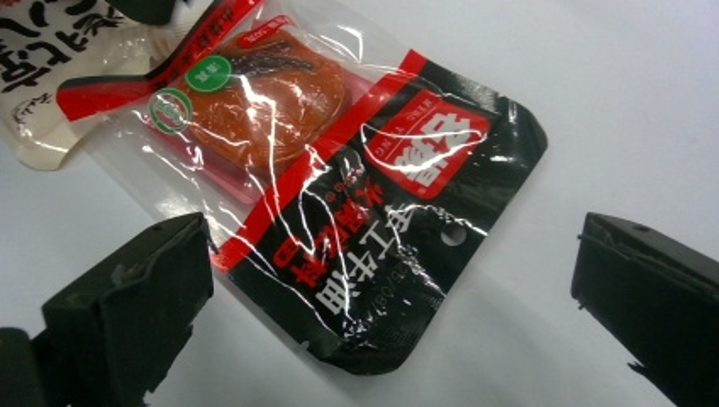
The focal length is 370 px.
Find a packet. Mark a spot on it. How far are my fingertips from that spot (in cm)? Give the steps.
Where the fingertips would meet: at (388, 224), depth ≈ 11.2 cm
Packet: at (350, 158), depth ≈ 13.3 cm
Forward = object depth - fingertip depth = 13.3 - 11.2 = 2.1 cm
Right of the fingertips ≈ -1.2 cm
Down from the fingertips ≈ -2.3 cm
Distance = √(forward² + right² + down²) = √(2.1² + (-1.2)² + (-2.3)²) = 3.3 cm
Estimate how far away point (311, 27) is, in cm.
17.6
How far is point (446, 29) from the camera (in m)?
0.179
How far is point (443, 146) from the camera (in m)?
0.137
